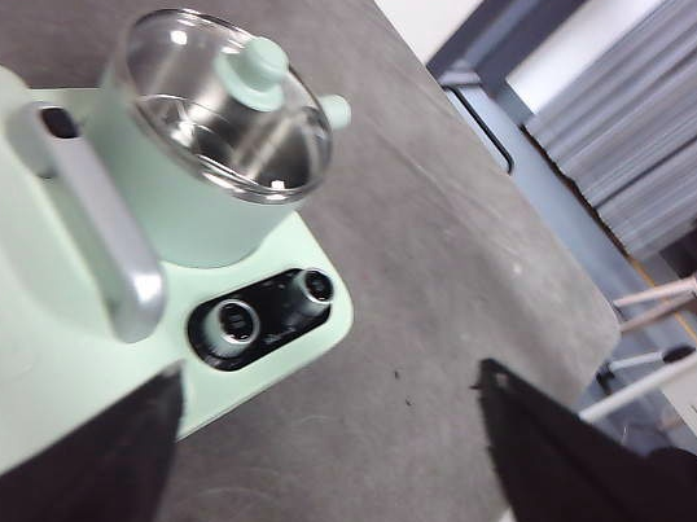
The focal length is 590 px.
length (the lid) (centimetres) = 15.1
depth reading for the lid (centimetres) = 36.9
